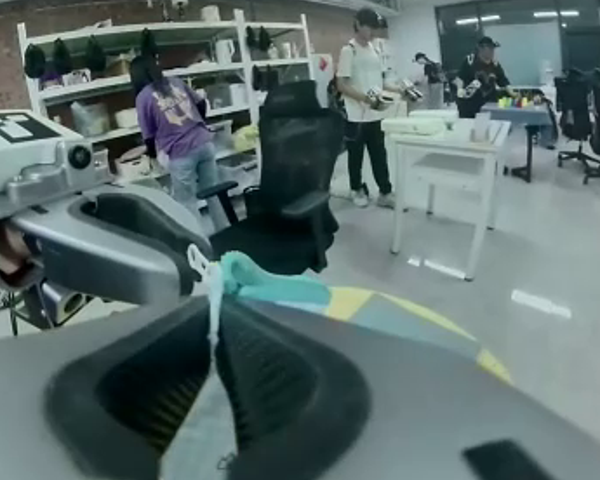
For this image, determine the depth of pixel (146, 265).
0.1 m.
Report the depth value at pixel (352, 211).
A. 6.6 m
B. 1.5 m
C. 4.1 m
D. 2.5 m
D
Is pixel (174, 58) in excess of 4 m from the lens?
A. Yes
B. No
B
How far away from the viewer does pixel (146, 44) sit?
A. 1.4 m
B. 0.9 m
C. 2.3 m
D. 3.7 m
A
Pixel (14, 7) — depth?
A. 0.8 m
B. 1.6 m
A
